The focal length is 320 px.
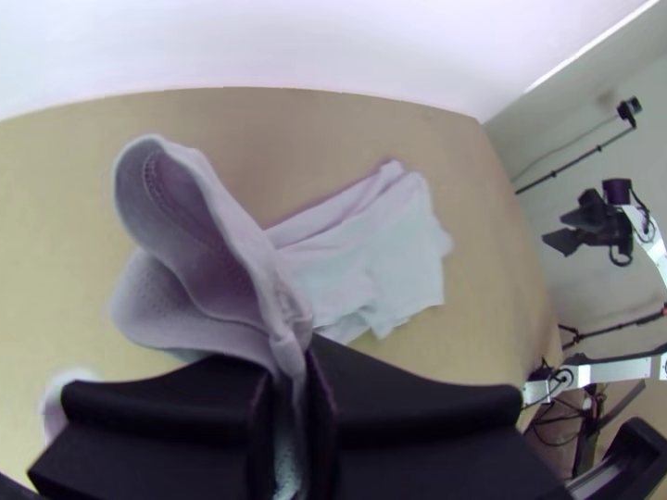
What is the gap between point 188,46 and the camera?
30.0 centimetres

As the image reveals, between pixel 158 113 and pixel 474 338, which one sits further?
pixel 474 338

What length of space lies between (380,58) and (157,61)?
1.194 feet

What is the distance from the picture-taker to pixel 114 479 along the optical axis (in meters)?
0.026

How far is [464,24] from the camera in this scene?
0.444 m

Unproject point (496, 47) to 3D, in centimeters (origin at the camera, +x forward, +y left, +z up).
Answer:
(54.6, -38.3, 45.0)

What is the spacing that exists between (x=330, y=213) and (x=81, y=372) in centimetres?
33.8

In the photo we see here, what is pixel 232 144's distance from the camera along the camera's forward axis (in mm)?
366

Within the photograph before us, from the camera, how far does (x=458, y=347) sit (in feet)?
1.554

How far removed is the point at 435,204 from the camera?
0.550 meters

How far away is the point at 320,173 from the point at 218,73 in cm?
20.1

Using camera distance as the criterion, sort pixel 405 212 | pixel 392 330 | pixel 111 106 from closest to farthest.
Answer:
pixel 111 106, pixel 392 330, pixel 405 212

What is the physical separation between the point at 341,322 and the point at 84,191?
0.323m

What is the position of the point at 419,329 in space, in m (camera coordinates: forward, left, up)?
(0.437, -0.124, -0.112)

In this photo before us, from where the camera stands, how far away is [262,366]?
0.231 feet

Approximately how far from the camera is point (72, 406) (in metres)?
0.032

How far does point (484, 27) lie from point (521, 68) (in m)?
0.323

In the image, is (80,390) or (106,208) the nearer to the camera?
(80,390)

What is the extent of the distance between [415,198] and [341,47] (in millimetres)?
262

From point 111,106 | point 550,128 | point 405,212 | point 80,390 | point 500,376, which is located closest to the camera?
point 80,390

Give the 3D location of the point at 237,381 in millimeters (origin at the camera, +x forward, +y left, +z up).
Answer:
(58, 19, -26)

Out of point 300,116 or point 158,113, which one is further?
point 300,116

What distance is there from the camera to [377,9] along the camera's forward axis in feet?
1.192
